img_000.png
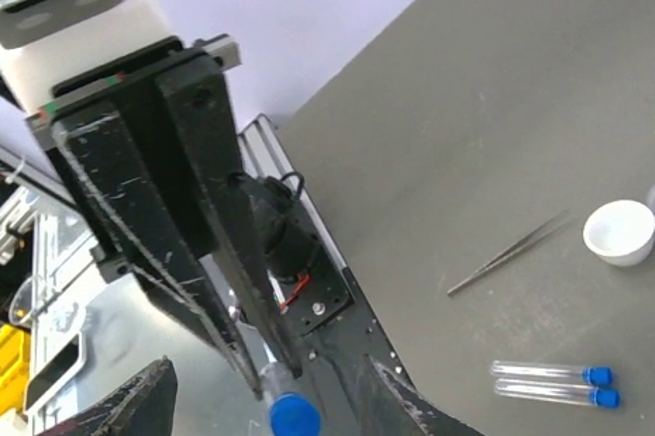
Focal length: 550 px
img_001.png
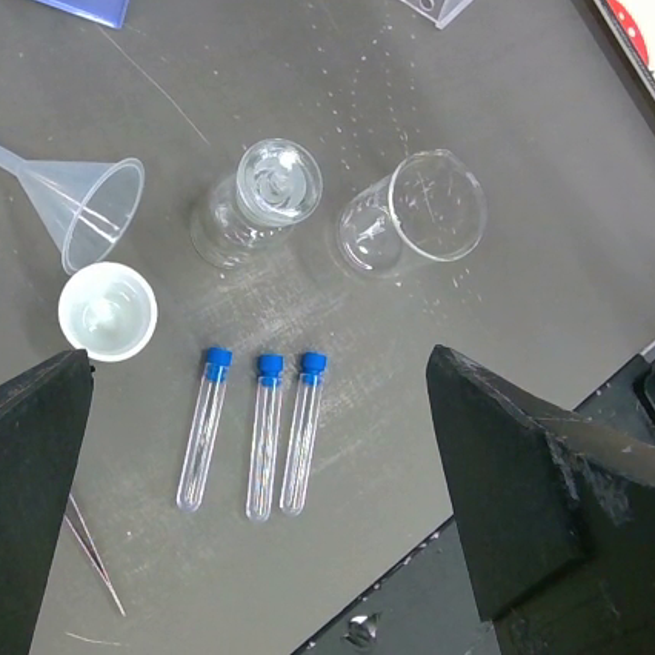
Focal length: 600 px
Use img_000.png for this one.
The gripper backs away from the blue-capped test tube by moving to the left.
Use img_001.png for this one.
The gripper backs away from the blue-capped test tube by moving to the right.
